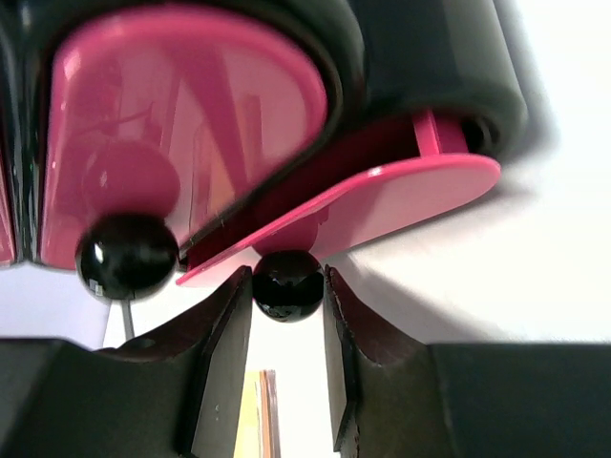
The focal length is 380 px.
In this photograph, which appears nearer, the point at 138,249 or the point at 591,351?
the point at 591,351

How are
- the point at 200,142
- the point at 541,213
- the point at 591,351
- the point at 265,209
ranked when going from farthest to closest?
the point at 265,209 > the point at 541,213 > the point at 200,142 > the point at 591,351

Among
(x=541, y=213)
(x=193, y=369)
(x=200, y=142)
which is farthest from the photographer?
(x=541, y=213)

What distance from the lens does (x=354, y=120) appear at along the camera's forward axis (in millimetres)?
86

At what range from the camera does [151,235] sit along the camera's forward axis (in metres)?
0.11

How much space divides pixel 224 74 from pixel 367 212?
6.0 centimetres

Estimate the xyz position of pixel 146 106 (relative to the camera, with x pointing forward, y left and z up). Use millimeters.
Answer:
(70, 30, 24)

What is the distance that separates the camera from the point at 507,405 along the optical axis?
0.100 ft

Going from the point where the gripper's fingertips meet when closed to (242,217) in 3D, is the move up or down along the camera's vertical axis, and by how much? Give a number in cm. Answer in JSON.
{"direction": "up", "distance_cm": 2.3}

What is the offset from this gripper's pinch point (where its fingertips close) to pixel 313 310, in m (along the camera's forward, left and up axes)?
(-0.004, -0.009, -0.013)

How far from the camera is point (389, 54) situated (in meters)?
0.08

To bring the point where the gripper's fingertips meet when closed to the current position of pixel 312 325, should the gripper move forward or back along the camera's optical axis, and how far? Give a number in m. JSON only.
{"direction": "forward", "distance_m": 0.036}

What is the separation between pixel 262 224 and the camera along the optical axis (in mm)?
139

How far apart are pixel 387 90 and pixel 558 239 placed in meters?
0.06

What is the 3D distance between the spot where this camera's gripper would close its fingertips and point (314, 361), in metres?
0.06

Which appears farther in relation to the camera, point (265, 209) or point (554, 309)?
point (265, 209)

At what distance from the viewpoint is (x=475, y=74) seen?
8.3 centimetres

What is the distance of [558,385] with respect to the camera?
0.03 metres

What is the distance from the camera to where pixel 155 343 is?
0.07m

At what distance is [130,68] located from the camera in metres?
0.06

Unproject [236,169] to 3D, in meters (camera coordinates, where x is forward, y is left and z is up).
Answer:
(0.097, 0.018, 0.017)

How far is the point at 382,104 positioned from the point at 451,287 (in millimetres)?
71

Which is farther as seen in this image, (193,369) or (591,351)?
(193,369)

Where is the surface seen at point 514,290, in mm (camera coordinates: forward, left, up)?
(108, -61, -16)

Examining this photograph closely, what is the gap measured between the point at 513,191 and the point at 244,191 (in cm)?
8.0

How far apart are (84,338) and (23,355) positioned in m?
0.78

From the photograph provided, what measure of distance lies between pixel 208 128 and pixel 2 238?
10.9cm
